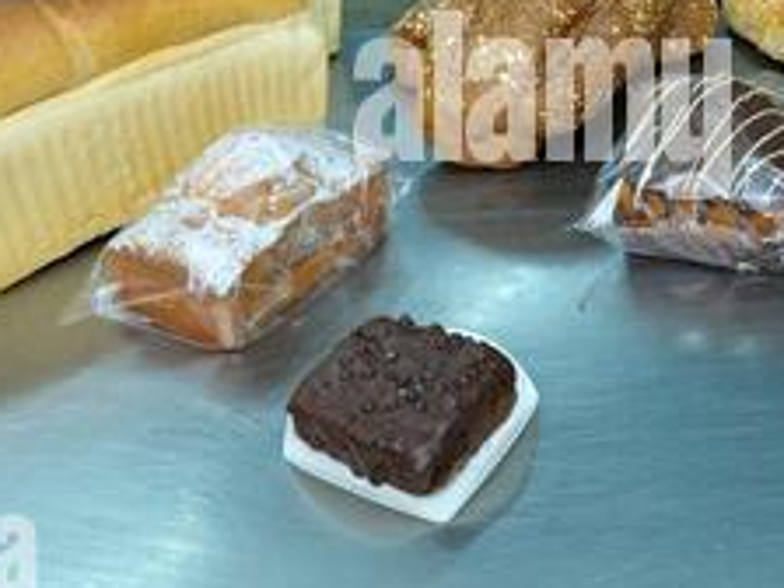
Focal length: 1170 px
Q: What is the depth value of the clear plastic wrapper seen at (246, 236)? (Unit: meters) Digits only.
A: 0.568
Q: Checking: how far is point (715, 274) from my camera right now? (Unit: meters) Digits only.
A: 0.606
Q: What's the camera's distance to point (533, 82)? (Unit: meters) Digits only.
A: 0.667
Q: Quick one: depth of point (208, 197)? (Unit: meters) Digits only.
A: 0.584
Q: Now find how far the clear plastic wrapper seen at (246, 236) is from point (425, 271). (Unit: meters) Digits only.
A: 0.097
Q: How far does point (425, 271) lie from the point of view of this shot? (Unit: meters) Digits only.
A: 0.615
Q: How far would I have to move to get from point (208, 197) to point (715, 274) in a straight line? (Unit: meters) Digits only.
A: 0.260
